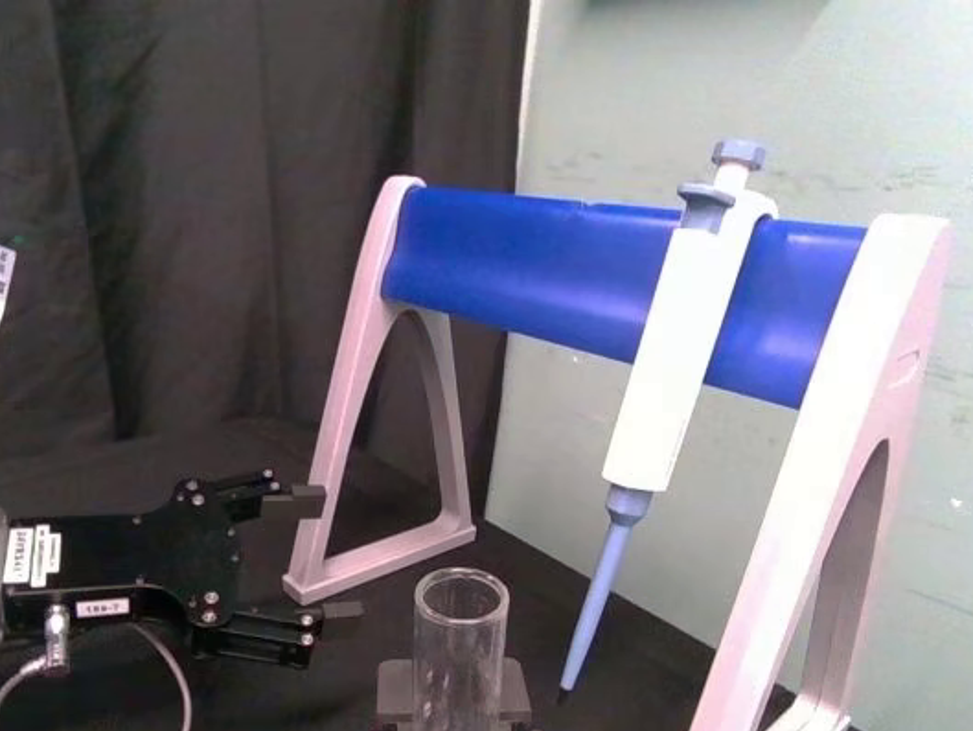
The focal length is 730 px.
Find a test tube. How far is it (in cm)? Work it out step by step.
Pixel: (460, 603)
Endpoints: (415, 697), (499, 702)
Size in the image = √((499 - 415)² + (702 - 697)²) = 84 px
Physical size ≈ 1.6 cm
Depth = focal length × physical size / size in the image = 730 × 1.6 / 84 = 13.9 cm
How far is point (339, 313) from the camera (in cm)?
85.5
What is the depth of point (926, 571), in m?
0.636
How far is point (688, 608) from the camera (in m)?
0.848
